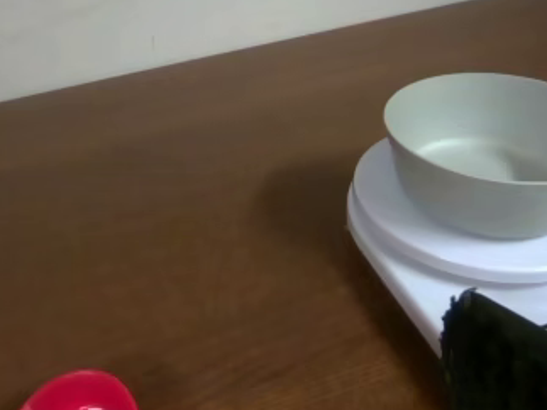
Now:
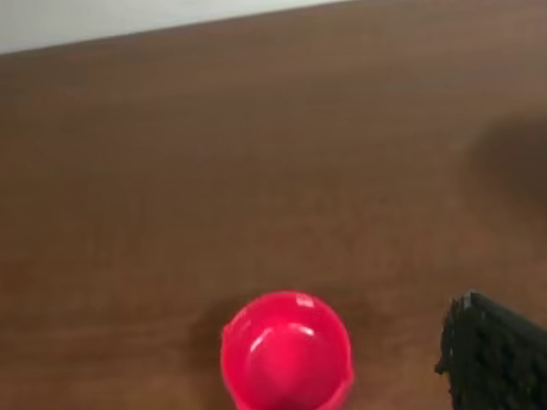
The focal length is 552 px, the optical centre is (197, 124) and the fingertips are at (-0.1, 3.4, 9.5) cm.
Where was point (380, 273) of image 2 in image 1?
[176, 332]
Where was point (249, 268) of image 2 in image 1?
[52, 346]
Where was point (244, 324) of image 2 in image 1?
out of view
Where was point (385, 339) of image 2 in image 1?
[183, 400]
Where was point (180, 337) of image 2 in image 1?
out of view
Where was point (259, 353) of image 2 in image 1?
out of view
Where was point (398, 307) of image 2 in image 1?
[194, 364]
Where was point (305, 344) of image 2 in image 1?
out of view
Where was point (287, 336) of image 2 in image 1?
out of view
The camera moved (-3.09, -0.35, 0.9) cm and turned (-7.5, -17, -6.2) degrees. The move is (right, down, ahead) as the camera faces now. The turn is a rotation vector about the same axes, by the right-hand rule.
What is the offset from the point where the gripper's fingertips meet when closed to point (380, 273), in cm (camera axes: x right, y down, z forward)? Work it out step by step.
Same point in image 1: (176, 332)
Lens distortion: small
Without the rotation = (176, 332) rotated by (7.5, 17, 6.2) degrees = (322, 263)
Shift in x = 322 − 380 = -58 px
Pixels from centre = 322 − 197 = 125 px
Depth = (focal length × move right − pixels from centre × move ahead) / shift = (552 × (-3.09) − 125 × 0.9) / (-58) = (-1705.68 − 112.5) / (-58) = -1818.18 / (-58) = 31.3 cm
Right of the camera = (x − centre x) × depth / focal length = (380 − 197) × 31.3 / 552 = 10.4 cm
Down from the camera = (y − centre y) × depth / focal length = (273 − 124) × 31.3 / 552 = 8.4 cm
From the fingertips = (right, down, depth) − fingertips = (10.4, 8.4, 31.3) − (-0.1, 3.4, 9.5) = (10.5, 5.0, 21.8) cm
If I closed now, would that point be between the fingertips? no
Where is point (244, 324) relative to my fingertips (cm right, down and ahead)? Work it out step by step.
Same point in image 1: out of view, so can't triangulate
Estimated depth ≈ 26.4 cm
Right of the camera = (x − centre x) × depth / focal length = (244 − 197) × 26.4 / 552 = 2.2 cm
Down from the camera = (y − centre y) × depth / focal length = (324 − 124) × 26.4 / 552 = 9.6 cm
From the fingertips = (right, down, depth) − fingertips = (2.2, 9.6, 26.4) − (-0.1, 3.4, 9.5) = (2.3, 6.2, 16.9) cm
If I closed now, would that point be between the fingertips? no
